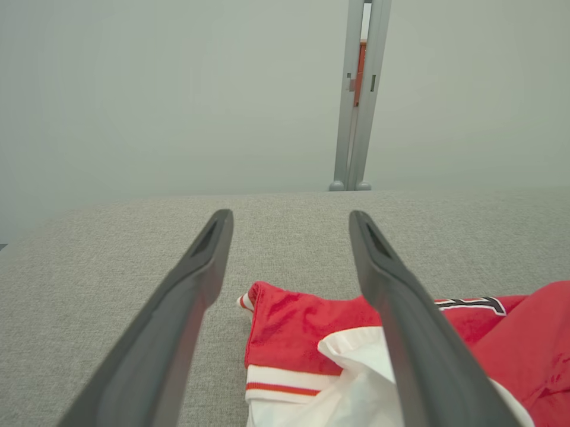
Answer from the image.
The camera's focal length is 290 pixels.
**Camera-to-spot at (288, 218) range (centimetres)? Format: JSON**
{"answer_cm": 37.0}

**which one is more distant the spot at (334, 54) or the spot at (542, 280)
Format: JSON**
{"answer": "spot at (334, 54)"}

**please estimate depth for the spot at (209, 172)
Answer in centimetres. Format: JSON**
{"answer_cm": 73.3}

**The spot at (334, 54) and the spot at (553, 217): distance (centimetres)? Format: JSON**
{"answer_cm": 48.4}

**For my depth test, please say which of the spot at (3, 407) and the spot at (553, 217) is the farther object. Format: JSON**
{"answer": "spot at (553, 217)"}

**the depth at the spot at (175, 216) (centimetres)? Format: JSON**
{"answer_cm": 38.2}

